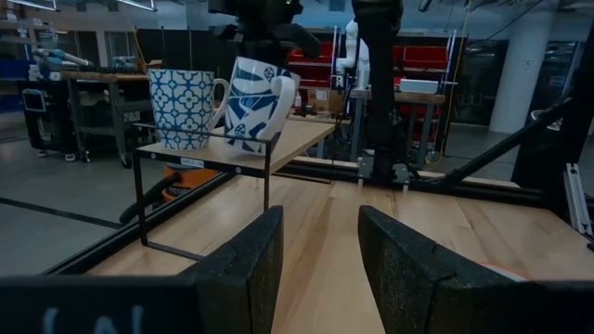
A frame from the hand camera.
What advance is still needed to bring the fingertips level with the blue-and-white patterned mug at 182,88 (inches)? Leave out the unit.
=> 12
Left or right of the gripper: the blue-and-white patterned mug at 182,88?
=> left
